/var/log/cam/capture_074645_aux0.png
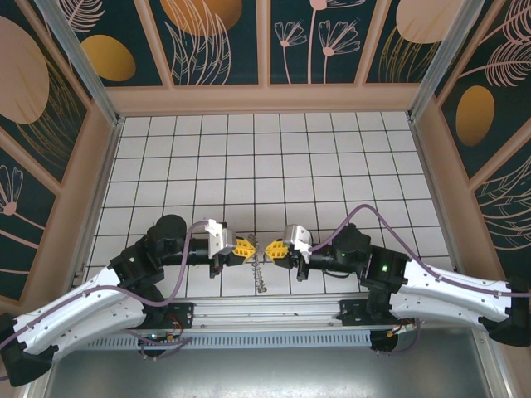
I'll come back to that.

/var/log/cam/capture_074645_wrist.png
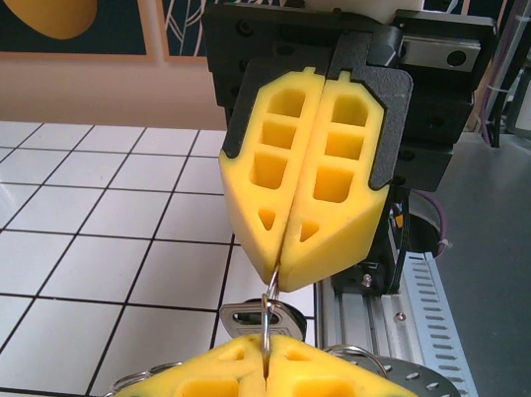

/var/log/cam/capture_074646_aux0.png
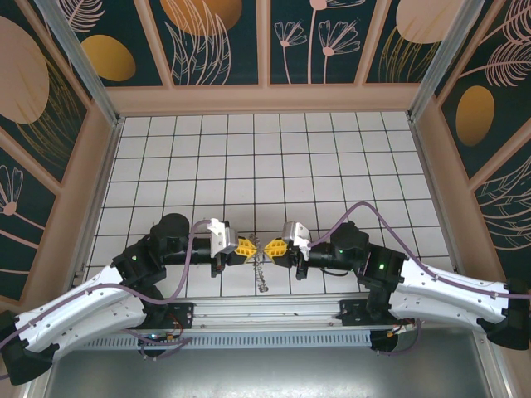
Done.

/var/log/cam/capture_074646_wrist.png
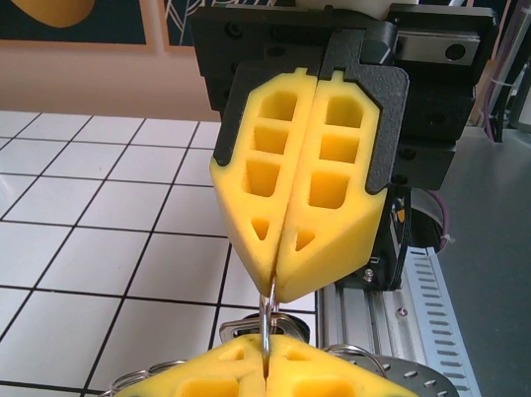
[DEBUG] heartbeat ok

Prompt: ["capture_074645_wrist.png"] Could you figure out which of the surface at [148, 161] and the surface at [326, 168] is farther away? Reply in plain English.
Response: For the surface at [148, 161] versus the surface at [326, 168], the deeper object is the surface at [148, 161].

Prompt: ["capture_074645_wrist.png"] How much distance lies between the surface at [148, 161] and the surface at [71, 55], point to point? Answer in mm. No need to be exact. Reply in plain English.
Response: Measured point to point, the surface at [148, 161] and the surface at [71, 55] are 284 mm apart.

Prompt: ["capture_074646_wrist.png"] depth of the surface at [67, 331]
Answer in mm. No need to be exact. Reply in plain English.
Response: The picture puts the surface at [67, 331] at a depth of 365 mm.

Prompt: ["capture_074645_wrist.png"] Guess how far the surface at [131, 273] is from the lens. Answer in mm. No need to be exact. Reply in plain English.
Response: Seen from the camera, the surface at [131, 273] lies at a depth of 437 mm.

